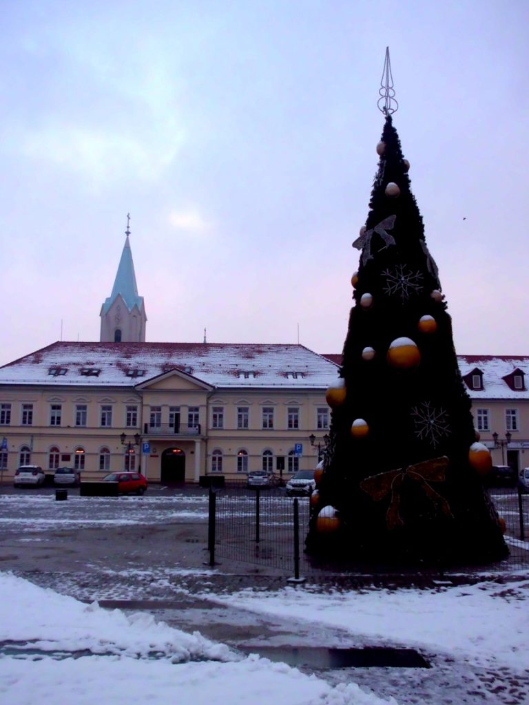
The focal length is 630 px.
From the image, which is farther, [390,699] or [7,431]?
[7,431]

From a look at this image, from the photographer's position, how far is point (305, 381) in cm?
4716

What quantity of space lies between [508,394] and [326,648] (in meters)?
45.0

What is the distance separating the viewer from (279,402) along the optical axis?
46.8 meters

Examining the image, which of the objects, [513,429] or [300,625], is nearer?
[300,625]

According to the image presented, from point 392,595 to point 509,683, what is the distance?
3.47 m

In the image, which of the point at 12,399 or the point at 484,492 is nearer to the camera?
the point at 484,492

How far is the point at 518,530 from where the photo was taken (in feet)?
55.7

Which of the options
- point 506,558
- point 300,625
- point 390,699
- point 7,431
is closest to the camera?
point 390,699

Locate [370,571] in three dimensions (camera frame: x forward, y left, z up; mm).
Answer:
(11031, -1854, -3809)

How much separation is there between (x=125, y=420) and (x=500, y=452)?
27.7m

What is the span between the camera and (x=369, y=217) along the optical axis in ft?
44.3

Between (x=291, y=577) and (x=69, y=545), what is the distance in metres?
6.06

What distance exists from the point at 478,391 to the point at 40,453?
1293 inches

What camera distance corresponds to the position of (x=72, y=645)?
6.74 metres

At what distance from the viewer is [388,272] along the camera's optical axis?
13.0 m

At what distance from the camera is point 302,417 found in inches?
1834

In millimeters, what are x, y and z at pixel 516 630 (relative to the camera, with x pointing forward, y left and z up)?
(7352, -2930, -3226)

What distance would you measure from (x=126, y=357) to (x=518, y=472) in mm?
30196

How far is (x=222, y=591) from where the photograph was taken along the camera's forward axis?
31.8 ft

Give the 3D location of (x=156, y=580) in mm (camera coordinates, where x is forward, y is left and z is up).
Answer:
(10391, 1769, -3735)

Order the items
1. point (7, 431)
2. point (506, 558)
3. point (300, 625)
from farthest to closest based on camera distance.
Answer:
1. point (7, 431)
2. point (506, 558)
3. point (300, 625)

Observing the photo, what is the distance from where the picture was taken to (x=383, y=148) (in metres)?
13.7
